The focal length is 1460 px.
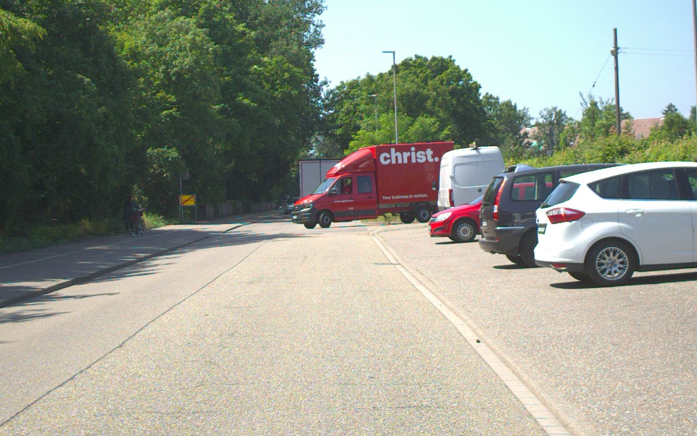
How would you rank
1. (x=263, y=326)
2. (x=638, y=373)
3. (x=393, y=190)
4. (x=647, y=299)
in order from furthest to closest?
(x=393, y=190)
(x=647, y=299)
(x=263, y=326)
(x=638, y=373)

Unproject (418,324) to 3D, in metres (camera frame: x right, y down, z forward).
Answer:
(0.76, 1.14, 15.89)

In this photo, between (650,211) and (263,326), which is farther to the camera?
(650,211)

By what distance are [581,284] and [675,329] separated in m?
6.55

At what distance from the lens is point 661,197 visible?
19.5m

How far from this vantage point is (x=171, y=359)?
42.5 ft

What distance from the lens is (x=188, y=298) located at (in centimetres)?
2100

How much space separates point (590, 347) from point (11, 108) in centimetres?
3114

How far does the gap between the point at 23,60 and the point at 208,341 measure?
26.6 m

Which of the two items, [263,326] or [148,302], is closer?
[263,326]

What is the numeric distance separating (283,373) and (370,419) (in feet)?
7.91

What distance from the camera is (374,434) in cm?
899

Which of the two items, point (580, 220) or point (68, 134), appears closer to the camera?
point (580, 220)

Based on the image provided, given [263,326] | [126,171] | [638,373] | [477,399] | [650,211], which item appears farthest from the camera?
[126,171]

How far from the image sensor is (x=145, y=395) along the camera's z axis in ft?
35.3

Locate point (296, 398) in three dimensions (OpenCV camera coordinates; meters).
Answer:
(-0.37, 1.27, 10.38)

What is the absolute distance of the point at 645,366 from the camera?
37.6 feet

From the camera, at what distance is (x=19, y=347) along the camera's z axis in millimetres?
14939

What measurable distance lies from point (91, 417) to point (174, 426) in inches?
27.7

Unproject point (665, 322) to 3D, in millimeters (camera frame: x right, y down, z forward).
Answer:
(3094, 1014, 14315)

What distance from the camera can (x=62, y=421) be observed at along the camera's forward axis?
9530 millimetres

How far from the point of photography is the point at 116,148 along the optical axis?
54740mm

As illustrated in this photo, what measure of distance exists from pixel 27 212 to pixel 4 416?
38753mm
